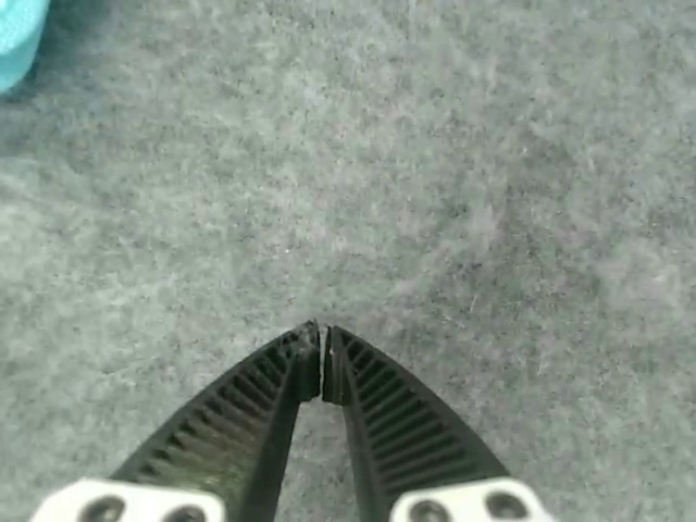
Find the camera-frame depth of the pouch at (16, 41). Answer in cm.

12.7

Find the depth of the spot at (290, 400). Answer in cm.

10.8

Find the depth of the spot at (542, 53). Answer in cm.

17.8

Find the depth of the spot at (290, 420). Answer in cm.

10.8

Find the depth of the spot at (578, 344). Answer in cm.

16.2

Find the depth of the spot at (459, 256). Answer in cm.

15.8

